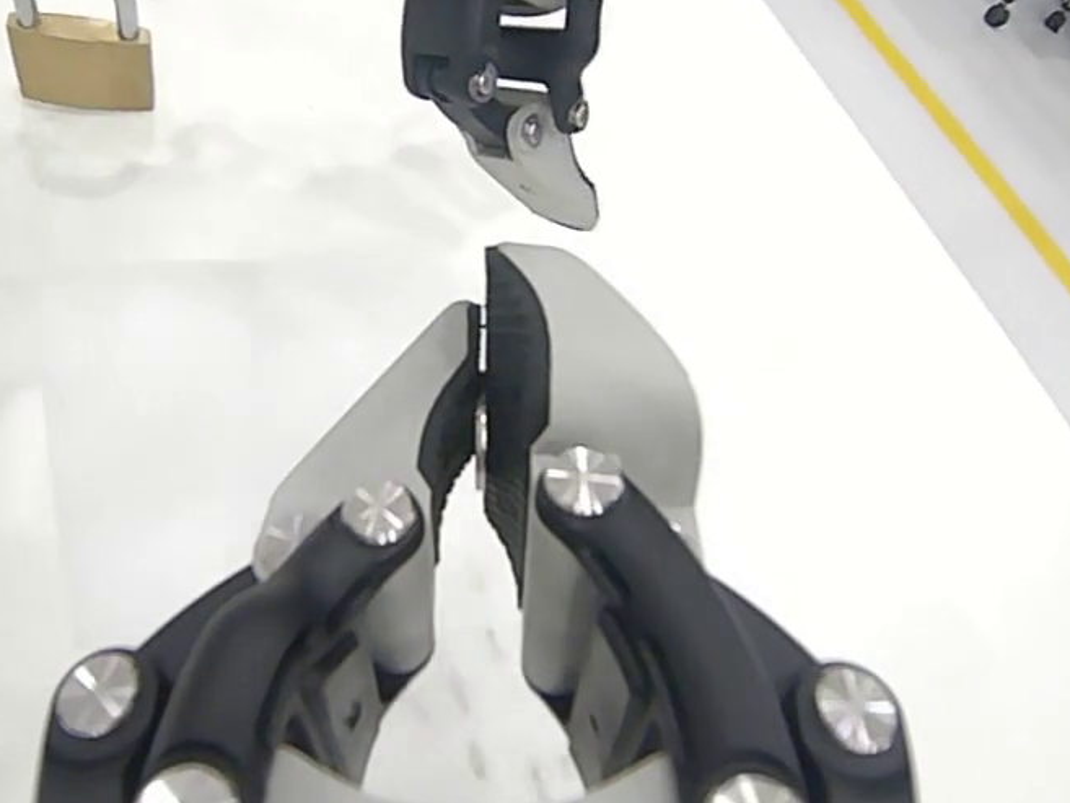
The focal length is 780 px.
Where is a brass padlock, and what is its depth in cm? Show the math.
Location: (67, 59)
Endpoints: (8, 25), (140, 25)
Span in pixels = 140 - 8 = 132 px
True span ≈ 4.3 cm
Distance from the camera = focal length × true span / span in pixels = 780 × 4.3 / 132 = 25.4 cm
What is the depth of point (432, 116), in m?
0.323
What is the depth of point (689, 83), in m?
0.385
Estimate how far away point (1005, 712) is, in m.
0.244
